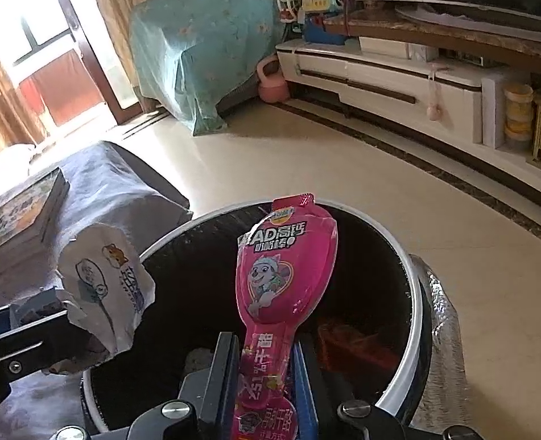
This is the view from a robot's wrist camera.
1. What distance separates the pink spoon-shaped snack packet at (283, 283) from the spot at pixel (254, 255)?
0.6 inches
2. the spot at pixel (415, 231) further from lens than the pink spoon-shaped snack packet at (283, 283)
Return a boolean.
true
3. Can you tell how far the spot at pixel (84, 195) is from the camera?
16.2 inches
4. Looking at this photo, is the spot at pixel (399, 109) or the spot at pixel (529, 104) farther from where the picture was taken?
the spot at pixel (399, 109)
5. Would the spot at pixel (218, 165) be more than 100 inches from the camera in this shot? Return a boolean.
false
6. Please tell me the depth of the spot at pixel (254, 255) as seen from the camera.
5.0 inches
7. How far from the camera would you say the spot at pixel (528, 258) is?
26.3 inches
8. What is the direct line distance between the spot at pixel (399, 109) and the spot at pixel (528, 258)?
25.4 inches
